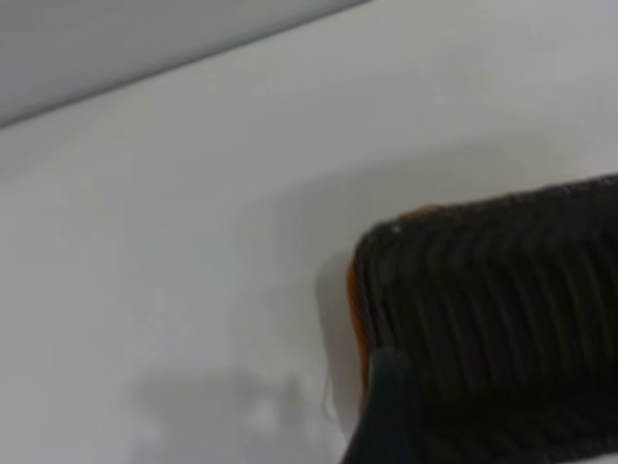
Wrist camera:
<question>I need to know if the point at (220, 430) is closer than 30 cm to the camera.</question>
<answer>no</answer>
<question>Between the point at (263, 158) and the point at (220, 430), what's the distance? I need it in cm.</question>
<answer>It comes to 26 cm.</answer>
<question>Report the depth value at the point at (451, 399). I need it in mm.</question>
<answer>It's 500 mm away.</answer>
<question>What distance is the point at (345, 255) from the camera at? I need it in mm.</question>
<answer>587 mm or so.</answer>
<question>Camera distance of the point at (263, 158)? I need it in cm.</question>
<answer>It's about 60 cm away.</answer>
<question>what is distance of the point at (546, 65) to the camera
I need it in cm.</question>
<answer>The camera is 61 cm from the point at (546, 65).</answer>
